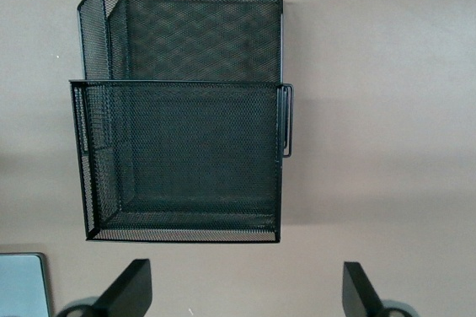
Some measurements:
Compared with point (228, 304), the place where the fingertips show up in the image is higher.
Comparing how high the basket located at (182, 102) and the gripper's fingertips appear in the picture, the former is higher.
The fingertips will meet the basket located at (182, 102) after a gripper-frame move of 5 in to the left, 4 in up and 15 in forward.
